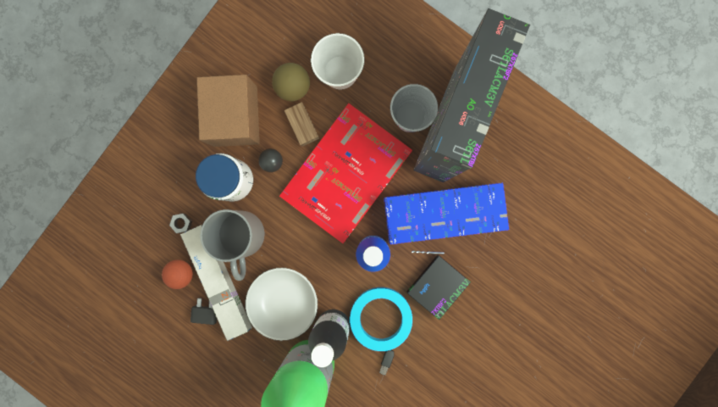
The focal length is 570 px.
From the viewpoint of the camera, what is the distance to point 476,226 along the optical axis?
0.969m

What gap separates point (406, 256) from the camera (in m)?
1.039

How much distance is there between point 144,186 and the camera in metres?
1.054

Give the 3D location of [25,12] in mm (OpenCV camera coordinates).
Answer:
(-1175, -673, 2027)

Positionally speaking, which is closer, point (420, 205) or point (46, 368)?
point (420, 205)

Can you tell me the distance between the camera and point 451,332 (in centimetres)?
103.4

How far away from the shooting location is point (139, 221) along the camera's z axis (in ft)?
3.454

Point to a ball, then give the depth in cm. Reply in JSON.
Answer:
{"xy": [270, 160], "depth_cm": 100.7}

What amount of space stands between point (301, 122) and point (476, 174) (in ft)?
1.080

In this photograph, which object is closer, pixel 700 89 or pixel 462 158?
pixel 462 158

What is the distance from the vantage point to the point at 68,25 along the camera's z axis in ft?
6.634

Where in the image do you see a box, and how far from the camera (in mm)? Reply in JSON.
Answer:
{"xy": [446, 214], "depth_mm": 971}

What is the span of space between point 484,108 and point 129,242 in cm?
69.1

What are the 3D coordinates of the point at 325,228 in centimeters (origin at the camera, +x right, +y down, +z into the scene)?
(-6.0, 4.5, 102.5)

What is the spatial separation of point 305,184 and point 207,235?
19.2 centimetres

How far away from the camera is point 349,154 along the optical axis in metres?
1.027

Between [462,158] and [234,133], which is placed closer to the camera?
[462,158]

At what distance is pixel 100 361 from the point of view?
3.437 feet

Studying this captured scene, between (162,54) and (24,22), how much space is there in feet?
1.660
